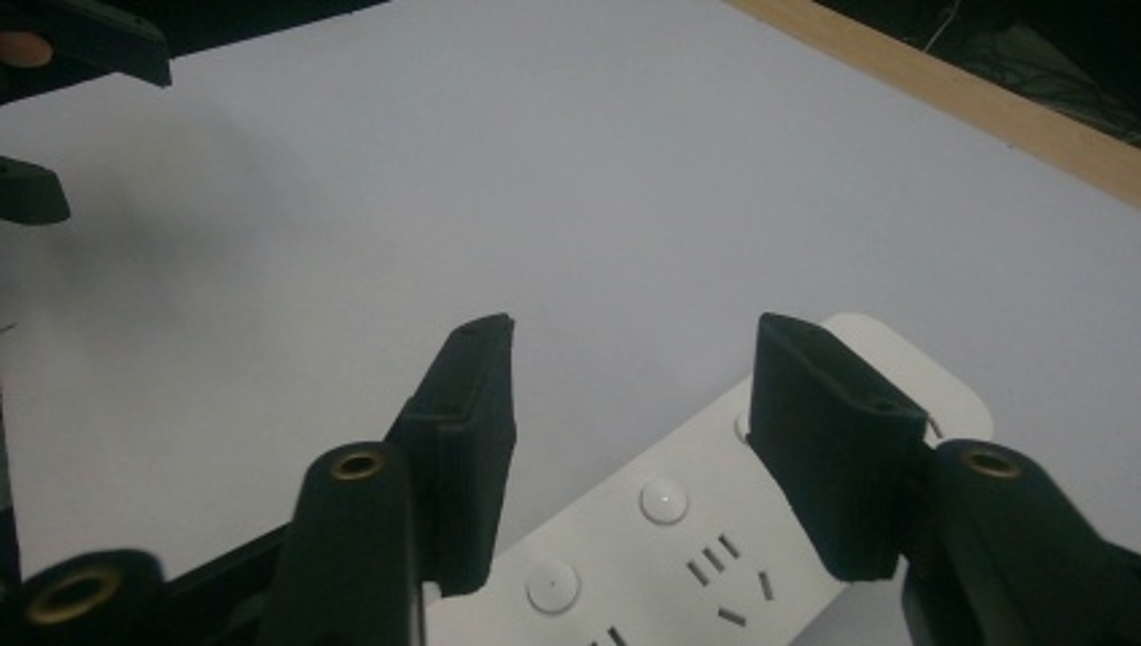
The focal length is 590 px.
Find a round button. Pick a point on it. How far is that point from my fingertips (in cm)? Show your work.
Where the fingertips would meet: pixel (615, 356), depth ≈ 11.2 cm
Round button: pixel (553, 580), depth ≈ 16.6 cm
Ahead = object depth - fingertip depth = 16.6 - 11.2 = 5.4 cm
Right of the fingertips ≈ -1.4 cm
Down from the fingertips ≈ 6.7 cm
Straight-line distance = √(ahead² + right² + down²) = √(5.4² + (-1.4)² + 6.7²) = 8.7 cm
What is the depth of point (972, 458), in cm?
6.7
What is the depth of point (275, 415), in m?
0.236
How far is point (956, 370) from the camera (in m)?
0.250
